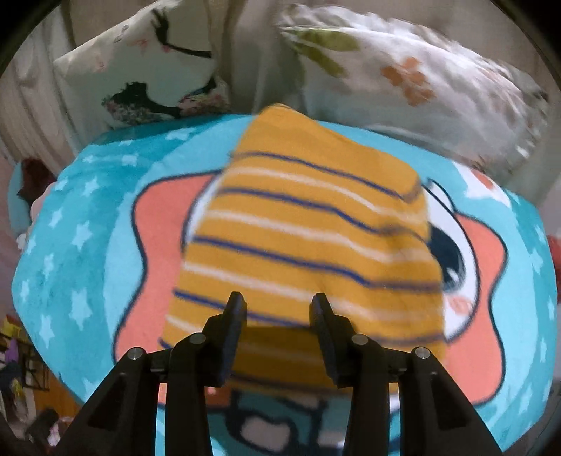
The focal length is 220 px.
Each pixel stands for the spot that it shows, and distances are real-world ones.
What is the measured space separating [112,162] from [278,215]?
367 mm

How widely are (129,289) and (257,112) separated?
1.227ft

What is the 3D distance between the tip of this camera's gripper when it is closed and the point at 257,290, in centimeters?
1.5

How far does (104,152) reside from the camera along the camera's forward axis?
32.2 cm

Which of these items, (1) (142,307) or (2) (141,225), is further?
(2) (141,225)

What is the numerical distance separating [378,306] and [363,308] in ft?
0.036

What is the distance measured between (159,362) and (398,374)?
0.304 ft

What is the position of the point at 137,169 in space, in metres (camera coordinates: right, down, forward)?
(-0.221, -0.112, 0.276)

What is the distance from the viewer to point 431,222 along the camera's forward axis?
0.671 ft

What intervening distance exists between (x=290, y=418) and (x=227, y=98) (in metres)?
0.465

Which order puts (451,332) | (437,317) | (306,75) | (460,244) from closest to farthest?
(437,317) → (451,332) → (460,244) → (306,75)

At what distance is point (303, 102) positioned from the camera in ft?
1.037

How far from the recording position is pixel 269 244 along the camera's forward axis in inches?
5.60

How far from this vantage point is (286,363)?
0.119m

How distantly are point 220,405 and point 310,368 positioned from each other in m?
0.084

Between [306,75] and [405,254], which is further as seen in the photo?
[306,75]

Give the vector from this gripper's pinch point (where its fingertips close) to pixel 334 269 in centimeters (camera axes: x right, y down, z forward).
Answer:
(3.5, -1.9, 0.2)

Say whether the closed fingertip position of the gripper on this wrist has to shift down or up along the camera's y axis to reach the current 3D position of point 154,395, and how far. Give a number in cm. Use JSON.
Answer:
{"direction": "down", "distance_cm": 2.1}

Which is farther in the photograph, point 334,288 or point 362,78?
point 362,78

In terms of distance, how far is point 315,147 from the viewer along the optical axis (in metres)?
0.194

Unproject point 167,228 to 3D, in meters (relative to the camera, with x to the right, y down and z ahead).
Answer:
(-0.120, -0.014, 0.216)

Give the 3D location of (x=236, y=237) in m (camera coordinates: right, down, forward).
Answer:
(-0.028, -0.002, 0.147)

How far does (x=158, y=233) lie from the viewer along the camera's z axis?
213 millimetres

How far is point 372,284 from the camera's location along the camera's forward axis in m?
0.130

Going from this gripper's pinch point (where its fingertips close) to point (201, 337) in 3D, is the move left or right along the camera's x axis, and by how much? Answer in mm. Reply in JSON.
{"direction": "left", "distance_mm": 31}

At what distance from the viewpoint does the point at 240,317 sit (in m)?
0.101

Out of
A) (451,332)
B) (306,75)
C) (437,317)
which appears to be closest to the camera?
(437,317)
